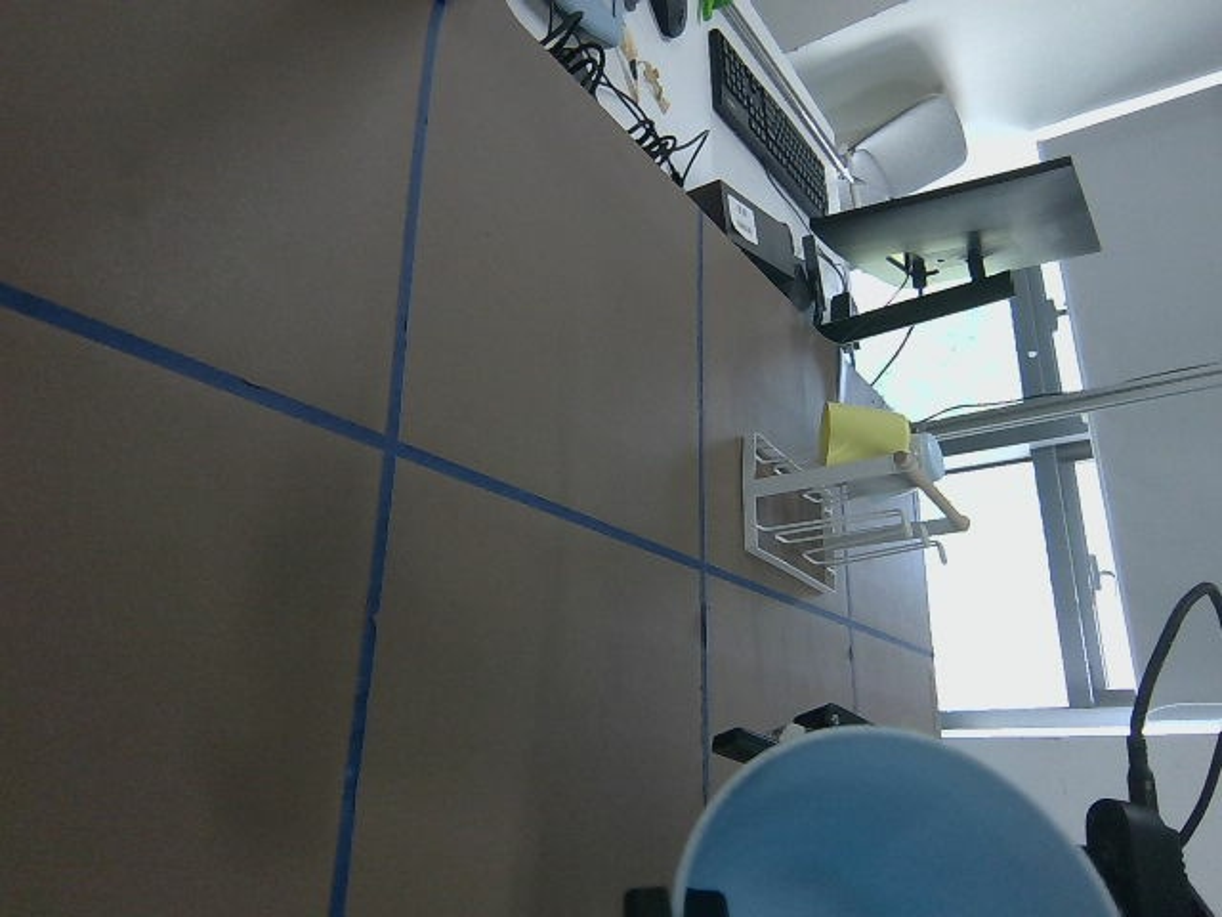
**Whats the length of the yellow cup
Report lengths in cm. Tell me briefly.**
Around 8.9 centimeters, longest side.

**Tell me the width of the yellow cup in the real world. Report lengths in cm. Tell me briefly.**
Close to 5.3 centimeters.

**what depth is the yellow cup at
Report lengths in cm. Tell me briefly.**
Close to 91.1 centimeters.

